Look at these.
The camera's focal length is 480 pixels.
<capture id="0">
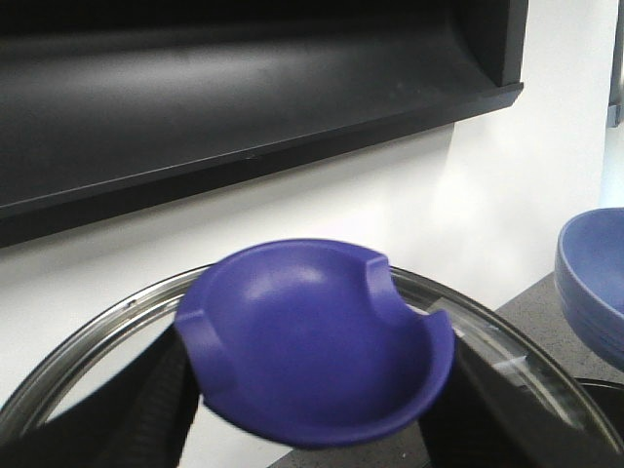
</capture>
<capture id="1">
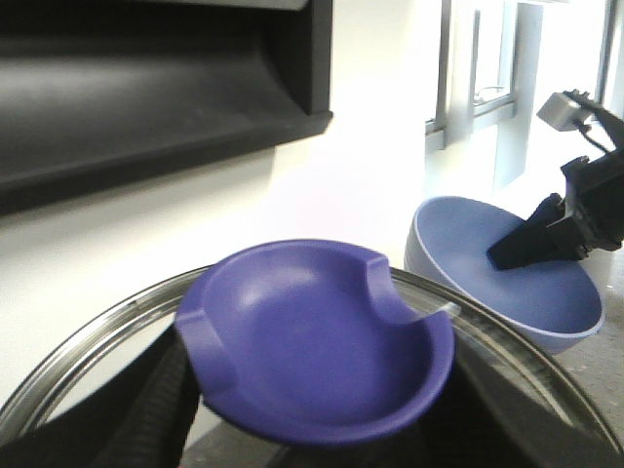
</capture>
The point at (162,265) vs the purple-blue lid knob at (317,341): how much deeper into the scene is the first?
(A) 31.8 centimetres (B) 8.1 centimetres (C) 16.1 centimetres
A
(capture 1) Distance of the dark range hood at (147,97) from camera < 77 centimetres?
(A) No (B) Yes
B
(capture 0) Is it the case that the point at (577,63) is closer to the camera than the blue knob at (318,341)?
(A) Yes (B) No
B
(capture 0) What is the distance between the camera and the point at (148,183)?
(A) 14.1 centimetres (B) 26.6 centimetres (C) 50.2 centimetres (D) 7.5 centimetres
B
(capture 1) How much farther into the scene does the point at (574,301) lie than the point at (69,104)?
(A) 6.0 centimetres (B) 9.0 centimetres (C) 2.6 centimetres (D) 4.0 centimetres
A
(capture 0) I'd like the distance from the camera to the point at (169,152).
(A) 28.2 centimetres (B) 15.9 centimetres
A
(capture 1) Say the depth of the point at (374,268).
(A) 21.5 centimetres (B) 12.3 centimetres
B
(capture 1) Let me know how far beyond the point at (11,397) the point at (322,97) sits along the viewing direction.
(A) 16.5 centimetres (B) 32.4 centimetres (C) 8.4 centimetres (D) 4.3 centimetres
B
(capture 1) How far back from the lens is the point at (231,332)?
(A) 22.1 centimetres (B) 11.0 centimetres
B
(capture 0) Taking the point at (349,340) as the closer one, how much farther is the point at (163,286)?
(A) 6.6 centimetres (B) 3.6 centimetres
A
